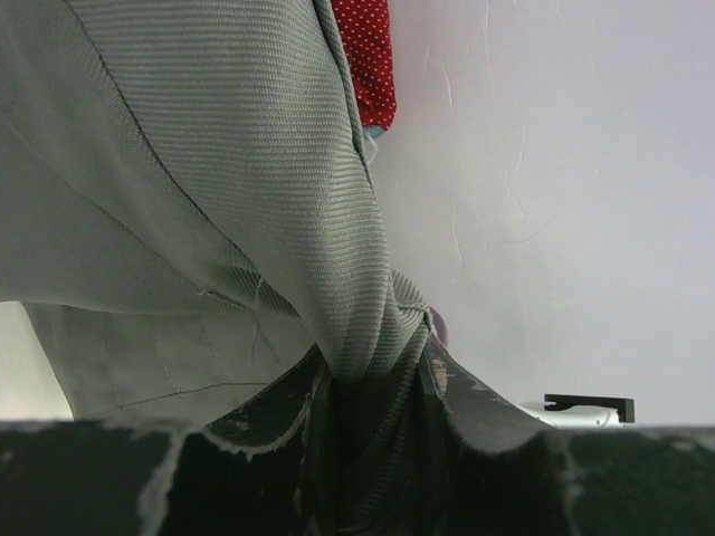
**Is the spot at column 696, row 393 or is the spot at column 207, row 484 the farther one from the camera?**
The spot at column 696, row 393 sits farther back.

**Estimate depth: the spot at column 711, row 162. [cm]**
About 58.6cm.

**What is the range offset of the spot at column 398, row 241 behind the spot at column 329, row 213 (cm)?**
That's about 75.9cm.

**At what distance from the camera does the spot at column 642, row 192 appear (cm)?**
Looks like 63.5cm.

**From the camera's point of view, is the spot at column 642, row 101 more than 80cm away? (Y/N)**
N

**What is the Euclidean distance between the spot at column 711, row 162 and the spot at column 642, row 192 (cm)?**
About 8.5cm.

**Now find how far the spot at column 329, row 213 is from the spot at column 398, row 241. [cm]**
About 76.4cm, straight-line.

